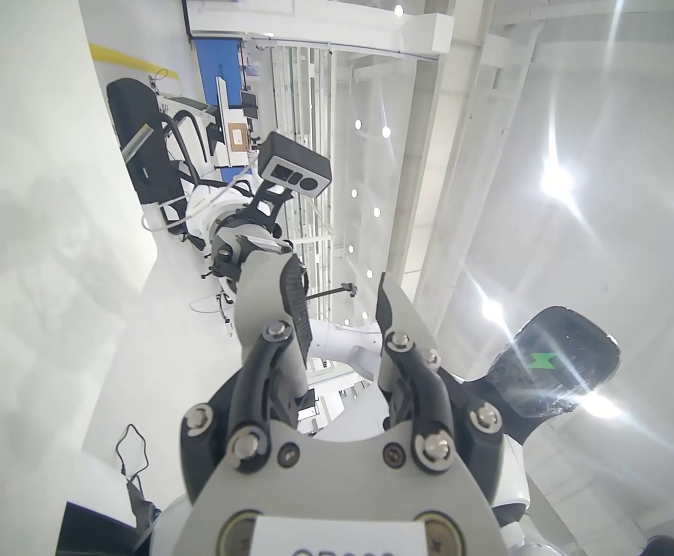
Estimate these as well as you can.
Query: Estimate the distance between the camera and the surface at column 372, row 245. Answer in a sentence.
Result: The distance from the camera to the surface at column 372, row 245 is 7.45 metres.
Query: Looking at this photo, would you say the surface at column 546, row 141 is nearer to the camera than the surface at column 296, row 107? Answer yes or no.
Result: yes
Query: Please tell me the depth of the surface at column 395, row 169 as seen from the camera. Answer in a sentence.
Result: The estimated depth of the surface at column 395, row 169 from the camera is 5.92 metres.
Query: Give me the depth of the surface at column 299, row 216. Answer in a sentence.
Result: The distance from the camera to the surface at column 299, row 216 is 7.30 metres.
Query: From where this photo was taken, how far away is the surface at column 456, row 51? Answer in a sentence.
Result: The surface at column 456, row 51 lies at roughly 4.13 metres from the camera.
